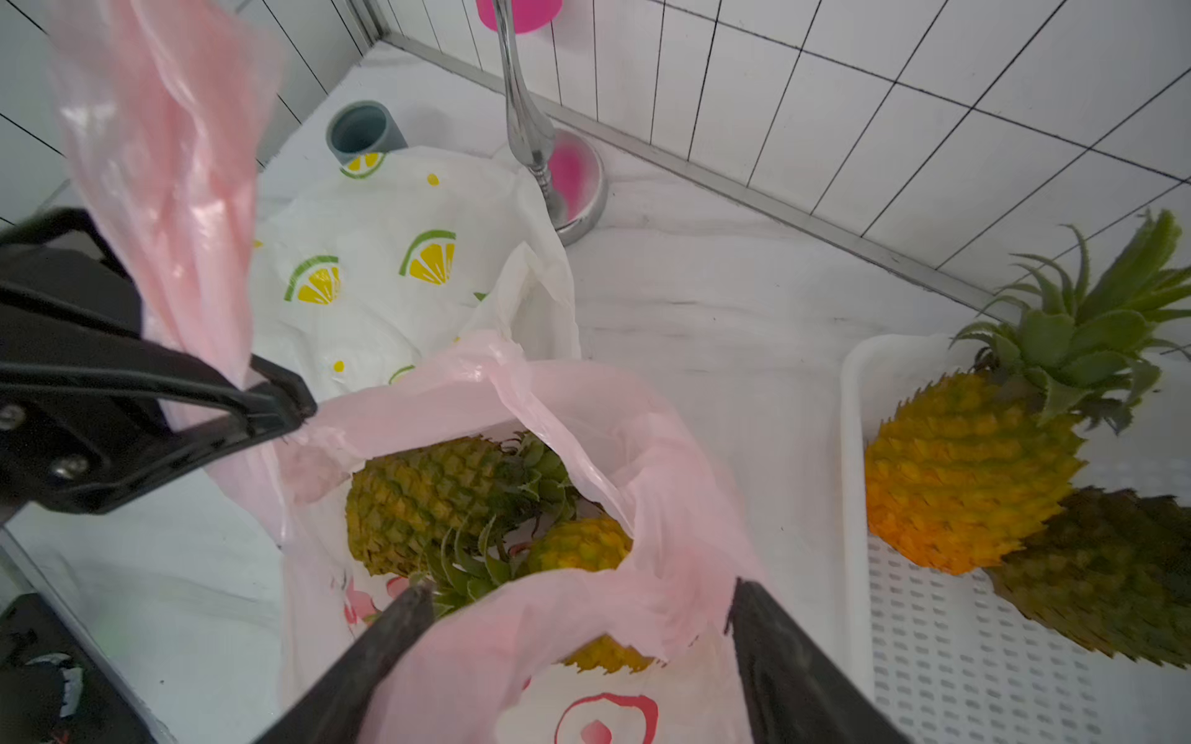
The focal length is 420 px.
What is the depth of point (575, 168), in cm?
49.6
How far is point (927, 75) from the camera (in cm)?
31.4
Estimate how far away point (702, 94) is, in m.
0.430
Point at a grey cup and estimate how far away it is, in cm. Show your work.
Pixel: (360, 132)
Edge pixels: (325, 139), (394, 121)
Size in pixels = sqrt((394 - 325)**2 + (139 - 121)**2) = 71 px
Actual size ~ 8.2 cm
Distance = focal length * actual size / size in pixels = 420 * 8.2 / 71 = 48.5 cm
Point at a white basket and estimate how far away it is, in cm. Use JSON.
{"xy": [856, 515], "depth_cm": 28.8}
